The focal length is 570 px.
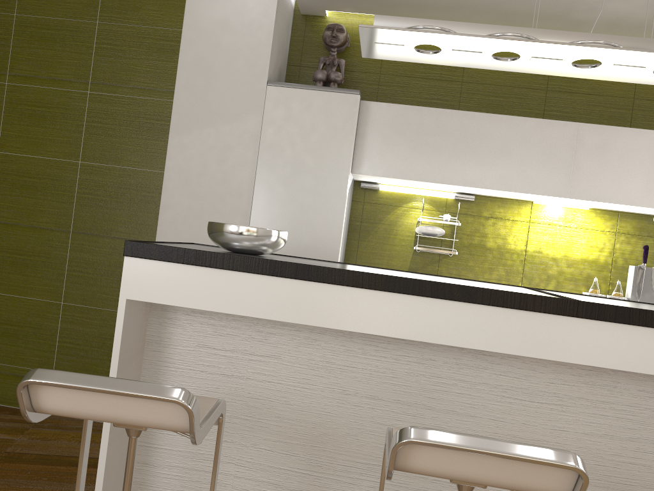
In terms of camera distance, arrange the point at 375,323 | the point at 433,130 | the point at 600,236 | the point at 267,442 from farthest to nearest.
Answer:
the point at 600,236 → the point at 433,130 → the point at 267,442 → the point at 375,323

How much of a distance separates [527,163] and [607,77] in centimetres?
104

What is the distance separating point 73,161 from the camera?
334 cm

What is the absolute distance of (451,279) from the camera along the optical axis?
2.23 m

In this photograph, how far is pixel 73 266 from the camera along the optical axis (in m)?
3.34

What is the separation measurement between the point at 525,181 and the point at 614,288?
36.8 inches

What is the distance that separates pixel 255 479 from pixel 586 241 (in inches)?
98.7

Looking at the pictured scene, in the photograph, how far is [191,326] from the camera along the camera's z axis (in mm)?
2090

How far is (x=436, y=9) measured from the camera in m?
3.37

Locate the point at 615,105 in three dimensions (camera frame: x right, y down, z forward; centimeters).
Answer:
(178, -86, 349)

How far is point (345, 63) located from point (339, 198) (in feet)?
3.36

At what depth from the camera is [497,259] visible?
3551mm

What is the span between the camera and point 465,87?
11.7 ft

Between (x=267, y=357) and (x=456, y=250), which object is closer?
(x=267, y=357)

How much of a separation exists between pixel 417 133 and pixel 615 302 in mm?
1581

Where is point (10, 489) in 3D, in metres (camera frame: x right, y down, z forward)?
(-1.35, 1.04, 2.41)

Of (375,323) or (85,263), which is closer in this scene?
(375,323)

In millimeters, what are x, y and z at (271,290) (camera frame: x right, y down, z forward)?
(-183, 147, 1853)

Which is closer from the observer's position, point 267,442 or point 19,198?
point 267,442

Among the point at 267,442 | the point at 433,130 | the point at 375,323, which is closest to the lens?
the point at 375,323

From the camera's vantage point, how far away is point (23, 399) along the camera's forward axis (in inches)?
49.6

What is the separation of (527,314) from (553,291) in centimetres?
65

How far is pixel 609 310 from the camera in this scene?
1.74m
